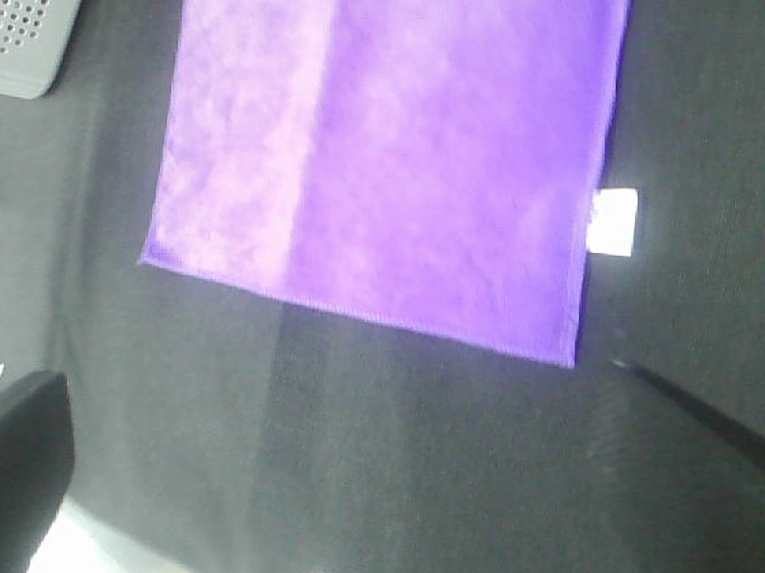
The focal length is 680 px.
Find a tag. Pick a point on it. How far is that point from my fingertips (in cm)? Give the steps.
Where the fingertips would meet: at (328, 416), depth: about 12.0 cm
Tag: at (615, 207), depth: about 27.2 cm
Forward = object depth - fingertip depth = 27.2 - 12.0 = 15.2 cm
Right of the fingertips: about 11.3 cm
Down from the fingertips: about -4.4 cm
Straight-line distance = sqrt(forward^2 + right^2 + down^2) = sqrt(15.2^2 + 11.3^2 + (-4.4)^2) = 19.4 cm
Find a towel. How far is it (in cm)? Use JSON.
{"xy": [392, 105], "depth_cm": 34.1}
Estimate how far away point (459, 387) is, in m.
0.314
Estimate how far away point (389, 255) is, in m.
0.345
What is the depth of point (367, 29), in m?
0.348
